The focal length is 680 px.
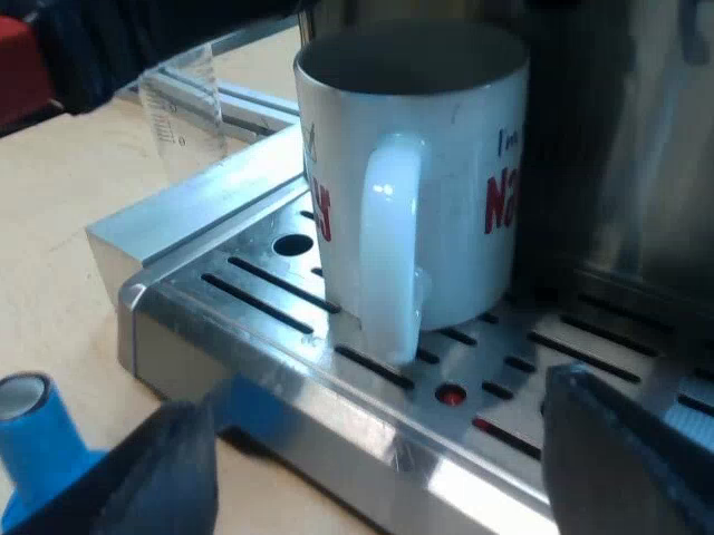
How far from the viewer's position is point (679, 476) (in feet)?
0.26

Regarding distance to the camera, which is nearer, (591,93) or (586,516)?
(586,516)

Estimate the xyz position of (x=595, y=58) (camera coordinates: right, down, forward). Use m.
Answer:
(0.078, -0.075, 0.234)

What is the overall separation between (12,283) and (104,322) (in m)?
0.08

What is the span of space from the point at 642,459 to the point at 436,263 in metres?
0.16

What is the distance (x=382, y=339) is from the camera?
20.6 cm

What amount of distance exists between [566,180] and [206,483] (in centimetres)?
20.2

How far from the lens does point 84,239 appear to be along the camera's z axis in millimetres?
440

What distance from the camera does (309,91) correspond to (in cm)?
22.3

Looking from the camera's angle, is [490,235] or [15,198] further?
[15,198]

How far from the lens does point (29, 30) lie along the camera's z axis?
0.440ft

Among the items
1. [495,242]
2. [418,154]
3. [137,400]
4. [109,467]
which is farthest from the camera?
[137,400]

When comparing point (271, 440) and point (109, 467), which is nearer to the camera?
point (109, 467)

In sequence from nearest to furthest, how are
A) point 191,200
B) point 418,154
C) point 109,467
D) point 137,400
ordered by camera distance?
point 109,467
point 418,154
point 137,400
point 191,200

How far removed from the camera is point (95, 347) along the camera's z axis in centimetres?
35.4

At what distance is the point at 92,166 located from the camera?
0.53 m

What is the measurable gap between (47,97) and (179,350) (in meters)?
0.15

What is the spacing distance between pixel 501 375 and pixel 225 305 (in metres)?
0.12

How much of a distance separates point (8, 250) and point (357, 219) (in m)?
0.30

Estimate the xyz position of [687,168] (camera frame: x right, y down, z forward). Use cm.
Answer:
(11.0, -3.8, 23.6)

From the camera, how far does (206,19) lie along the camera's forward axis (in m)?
0.16

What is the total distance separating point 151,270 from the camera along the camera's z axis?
311 mm

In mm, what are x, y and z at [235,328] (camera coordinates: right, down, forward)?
(-52, 19, 272)
